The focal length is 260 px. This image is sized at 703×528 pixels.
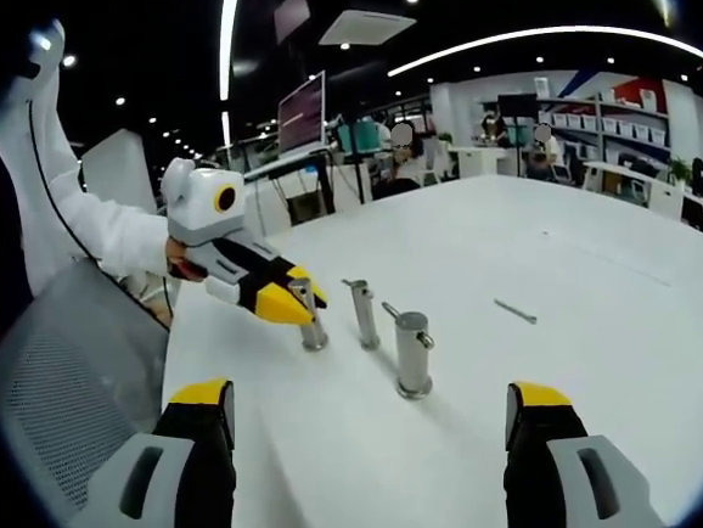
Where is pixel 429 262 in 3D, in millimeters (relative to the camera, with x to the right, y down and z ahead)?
(108, -3, 344)

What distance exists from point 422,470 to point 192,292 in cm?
44.1

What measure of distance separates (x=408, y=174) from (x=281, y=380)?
98.76 inches

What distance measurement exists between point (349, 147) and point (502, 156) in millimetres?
2937

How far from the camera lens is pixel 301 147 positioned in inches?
30.00

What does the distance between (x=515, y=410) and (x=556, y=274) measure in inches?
9.21

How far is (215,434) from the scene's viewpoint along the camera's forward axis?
8.8 cm

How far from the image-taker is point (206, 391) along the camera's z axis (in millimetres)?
114

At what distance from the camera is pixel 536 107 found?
2.638 meters

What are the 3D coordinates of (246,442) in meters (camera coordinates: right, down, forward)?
(-0.078, 0.129, 0.142)

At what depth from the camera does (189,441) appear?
0.076 m

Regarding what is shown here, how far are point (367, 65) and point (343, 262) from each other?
192.0 centimetres

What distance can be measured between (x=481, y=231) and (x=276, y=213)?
933 millimetres

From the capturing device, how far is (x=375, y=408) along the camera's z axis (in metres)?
0.161

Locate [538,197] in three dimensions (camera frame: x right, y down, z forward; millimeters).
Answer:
(521, -191, 565)

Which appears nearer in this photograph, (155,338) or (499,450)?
(499,450)

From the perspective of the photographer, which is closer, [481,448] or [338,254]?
[481,448]

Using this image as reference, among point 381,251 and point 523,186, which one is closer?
point 381,251

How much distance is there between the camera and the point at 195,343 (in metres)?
0.260

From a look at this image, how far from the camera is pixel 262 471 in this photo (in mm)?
120

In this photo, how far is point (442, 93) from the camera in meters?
4.816

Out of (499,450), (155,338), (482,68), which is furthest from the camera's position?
(482,68)

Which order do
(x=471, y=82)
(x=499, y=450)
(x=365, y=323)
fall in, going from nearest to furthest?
(x=499, y=450) < (x=365, y=323) < (x=471, y=82)
